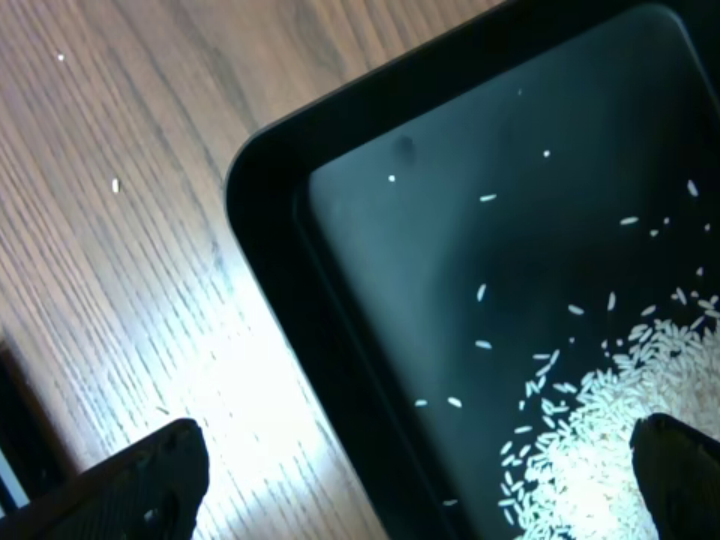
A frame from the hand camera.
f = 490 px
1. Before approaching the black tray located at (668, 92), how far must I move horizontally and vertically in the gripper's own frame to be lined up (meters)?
0.095 right / 0.053 up
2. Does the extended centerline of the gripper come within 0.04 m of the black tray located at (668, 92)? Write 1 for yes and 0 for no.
0
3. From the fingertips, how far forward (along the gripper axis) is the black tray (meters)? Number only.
0.122
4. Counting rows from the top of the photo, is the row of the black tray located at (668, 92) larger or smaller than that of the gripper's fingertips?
smaller
